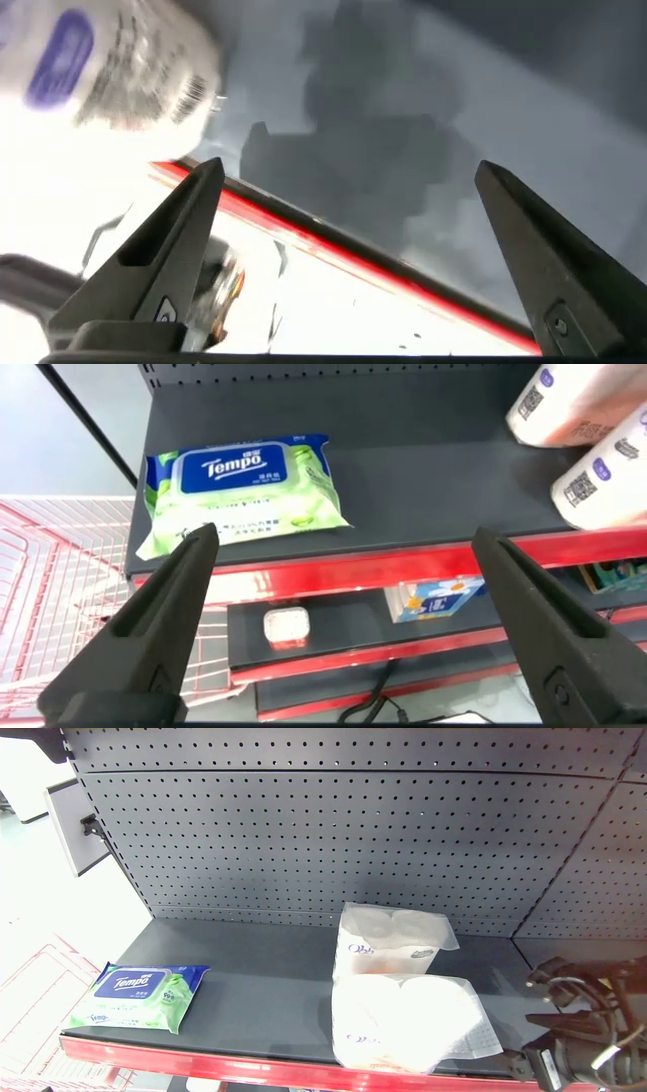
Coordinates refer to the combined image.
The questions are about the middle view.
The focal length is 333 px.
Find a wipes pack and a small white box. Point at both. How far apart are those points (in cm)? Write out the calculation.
Wipes pack: pixel (243, 491), depth ≈ 29.8 cm
Small white box: pixel (285, 624), depth ≈ 65.3 cm
Gap across the image ≈ 19.6 cm
Depth gap = 65.3 - 29.8 = 35.5 cm
Total distance = √(gap across the image² + depth gap²) = √(19.6² + 35.5²) = 40.6 cm
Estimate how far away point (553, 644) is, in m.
0.080
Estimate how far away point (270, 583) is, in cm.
33.4
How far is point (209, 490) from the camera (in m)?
0.298
